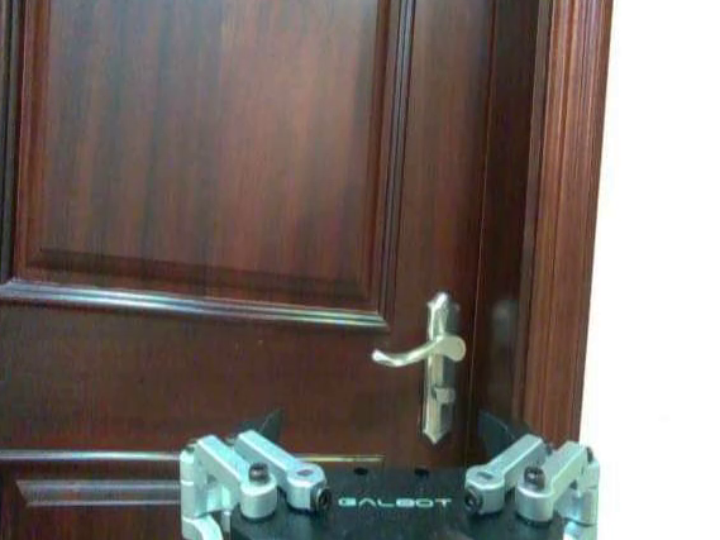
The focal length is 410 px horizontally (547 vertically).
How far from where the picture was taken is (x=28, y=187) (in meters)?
0.460

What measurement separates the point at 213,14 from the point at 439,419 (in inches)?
18.51

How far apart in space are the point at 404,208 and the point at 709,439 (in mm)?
447

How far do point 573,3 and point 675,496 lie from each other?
0.468 metres

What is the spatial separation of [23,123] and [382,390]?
1.546 ft

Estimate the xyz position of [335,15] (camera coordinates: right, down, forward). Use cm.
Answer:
(-3.0, -24.1, 52.9)

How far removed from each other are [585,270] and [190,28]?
504 millimetres

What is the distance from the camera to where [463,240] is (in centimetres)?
55.4

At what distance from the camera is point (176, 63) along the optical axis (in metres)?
0.494

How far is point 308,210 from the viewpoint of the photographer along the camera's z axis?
20.53 inches

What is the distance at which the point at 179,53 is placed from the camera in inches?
19.48

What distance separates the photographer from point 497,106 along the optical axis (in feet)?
1.783

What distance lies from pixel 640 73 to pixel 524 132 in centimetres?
14.1

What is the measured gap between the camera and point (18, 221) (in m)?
0.457

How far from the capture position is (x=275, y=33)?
1.692 feet

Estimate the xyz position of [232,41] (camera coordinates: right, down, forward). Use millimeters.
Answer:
(-155, -208, 506)

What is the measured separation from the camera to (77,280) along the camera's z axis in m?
0.469

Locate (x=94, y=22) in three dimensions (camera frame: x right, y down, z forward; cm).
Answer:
(-30.4, -21.3, 47.7)
